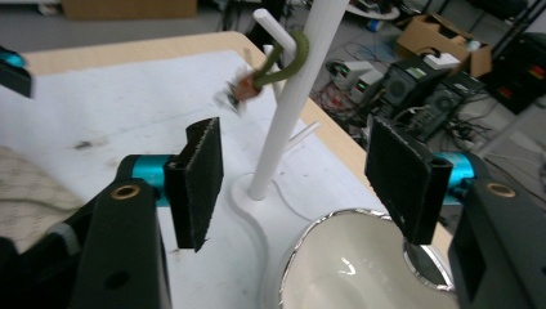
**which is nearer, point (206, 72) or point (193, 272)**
point (193, 272)

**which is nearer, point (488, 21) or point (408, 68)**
point (408, 68)

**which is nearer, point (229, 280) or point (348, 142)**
point (229, 280)

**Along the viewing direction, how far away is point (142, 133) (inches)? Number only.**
13.6

